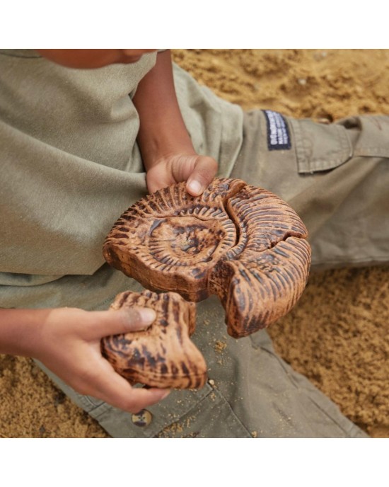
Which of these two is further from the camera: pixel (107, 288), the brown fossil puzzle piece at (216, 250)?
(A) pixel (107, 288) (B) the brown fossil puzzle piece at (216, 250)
A

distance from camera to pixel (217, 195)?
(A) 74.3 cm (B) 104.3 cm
A

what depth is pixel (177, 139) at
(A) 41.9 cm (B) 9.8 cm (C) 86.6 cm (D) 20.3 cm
C

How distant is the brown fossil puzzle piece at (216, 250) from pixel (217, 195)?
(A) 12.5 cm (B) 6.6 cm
B

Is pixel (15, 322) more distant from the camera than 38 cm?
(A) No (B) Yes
B

